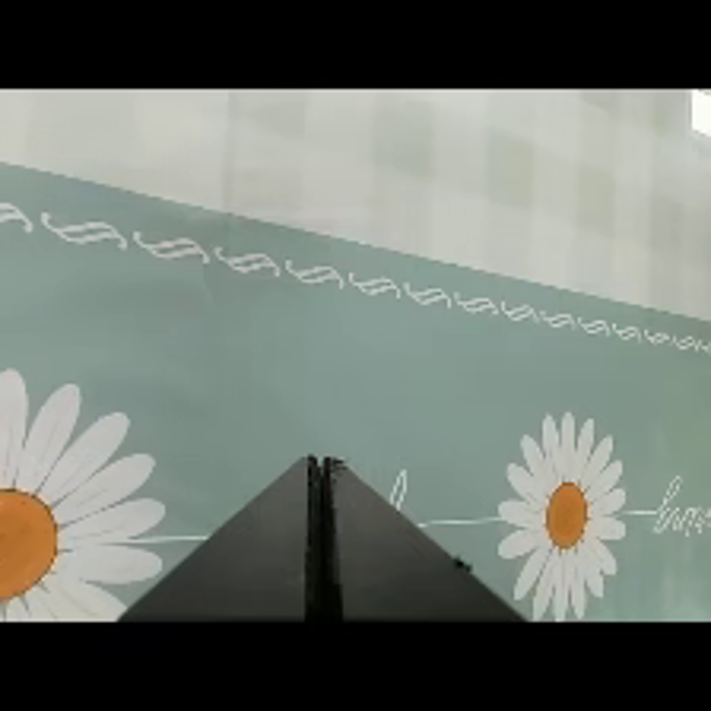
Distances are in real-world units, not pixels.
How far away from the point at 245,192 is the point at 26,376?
118 millimetres

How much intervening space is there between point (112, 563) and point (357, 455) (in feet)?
0.399

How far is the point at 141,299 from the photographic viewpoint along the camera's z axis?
11.69 inches

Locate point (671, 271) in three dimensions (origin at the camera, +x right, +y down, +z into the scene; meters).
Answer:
(0.228, -0.065, 0.511)

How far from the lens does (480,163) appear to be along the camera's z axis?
406 millimetres

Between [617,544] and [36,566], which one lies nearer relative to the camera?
[36,566]

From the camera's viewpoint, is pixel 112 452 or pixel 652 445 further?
pixel 652 445

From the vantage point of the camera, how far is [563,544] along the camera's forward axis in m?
0.445

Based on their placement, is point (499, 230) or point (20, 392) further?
point (499, 230)

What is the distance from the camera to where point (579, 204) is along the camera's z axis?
45.4 cm

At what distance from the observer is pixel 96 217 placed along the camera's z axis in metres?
0.287

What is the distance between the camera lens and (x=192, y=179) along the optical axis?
30.9 centimetres

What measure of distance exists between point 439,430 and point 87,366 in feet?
0.598

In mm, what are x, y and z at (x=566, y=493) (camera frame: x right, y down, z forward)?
(138, 74, 448)

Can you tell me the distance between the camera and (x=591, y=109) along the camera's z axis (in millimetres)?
460

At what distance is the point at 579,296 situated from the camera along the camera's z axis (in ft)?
1.493

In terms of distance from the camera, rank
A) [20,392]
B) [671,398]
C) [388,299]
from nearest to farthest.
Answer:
[20,392] → [388,299] → [671,398]

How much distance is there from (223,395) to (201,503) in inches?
1.77

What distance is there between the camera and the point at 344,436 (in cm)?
35.3

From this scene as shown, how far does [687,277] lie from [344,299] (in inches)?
11.53

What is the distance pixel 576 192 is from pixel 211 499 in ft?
0.942

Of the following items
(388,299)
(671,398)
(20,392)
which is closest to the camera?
(20,392)

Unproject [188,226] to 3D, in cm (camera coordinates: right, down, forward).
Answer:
(-5.8, -5.7, 30.9)
